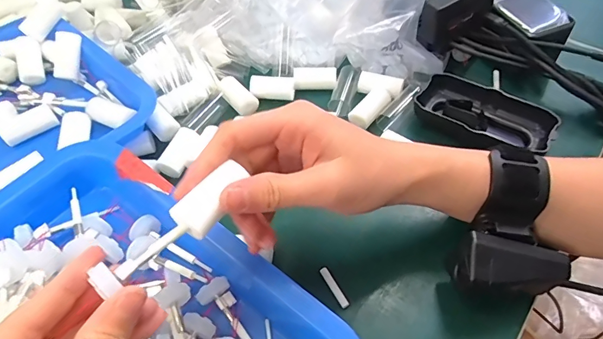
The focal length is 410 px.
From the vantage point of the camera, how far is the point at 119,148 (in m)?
0.30

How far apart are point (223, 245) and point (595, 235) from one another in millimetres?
237

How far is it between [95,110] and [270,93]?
149 millimetres

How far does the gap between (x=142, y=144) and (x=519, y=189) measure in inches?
11.47

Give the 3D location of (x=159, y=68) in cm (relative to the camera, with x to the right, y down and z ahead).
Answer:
(-13.0, -9.3, 38.7)

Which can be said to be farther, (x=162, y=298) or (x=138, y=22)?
(x=138, y=22)

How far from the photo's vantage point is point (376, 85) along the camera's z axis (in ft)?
1.24

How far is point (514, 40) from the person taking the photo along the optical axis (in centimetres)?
34.7

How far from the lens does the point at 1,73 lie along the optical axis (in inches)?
15.32

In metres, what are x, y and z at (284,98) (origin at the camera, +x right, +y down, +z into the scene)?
(-0.016, -0.066, 0.385)

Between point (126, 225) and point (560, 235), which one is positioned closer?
point (560, 235)

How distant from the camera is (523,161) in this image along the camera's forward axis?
24.2cm

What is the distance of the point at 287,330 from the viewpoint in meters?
0.26

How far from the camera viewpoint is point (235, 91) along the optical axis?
1.274 ft

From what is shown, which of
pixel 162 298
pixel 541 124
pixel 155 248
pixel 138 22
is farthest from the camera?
pixel 138 22

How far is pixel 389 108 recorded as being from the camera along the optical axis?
37.3 cm

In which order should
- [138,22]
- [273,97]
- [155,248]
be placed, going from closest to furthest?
[155,248] < [273,97] < [138,22]

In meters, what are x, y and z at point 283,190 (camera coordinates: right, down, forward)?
(-0.009, 0.011, 0.212)

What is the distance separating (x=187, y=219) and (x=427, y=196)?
0.454ft

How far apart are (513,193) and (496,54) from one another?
173mm

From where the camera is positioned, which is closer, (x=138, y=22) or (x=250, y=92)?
(x=250, y=92)

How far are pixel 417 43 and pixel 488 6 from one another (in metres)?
0.07

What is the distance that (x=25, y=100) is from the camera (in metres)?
0.38
